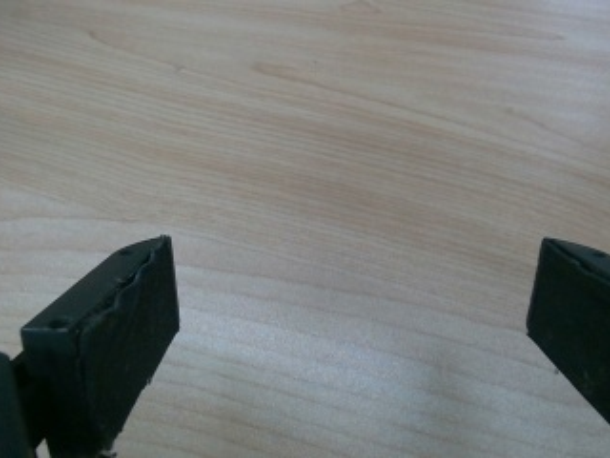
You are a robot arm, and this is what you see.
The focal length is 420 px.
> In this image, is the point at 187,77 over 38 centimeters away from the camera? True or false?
False.
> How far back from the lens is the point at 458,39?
Approximately 20.2 centimeters.
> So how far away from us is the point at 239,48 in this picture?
It's 20.3 centimeters away.
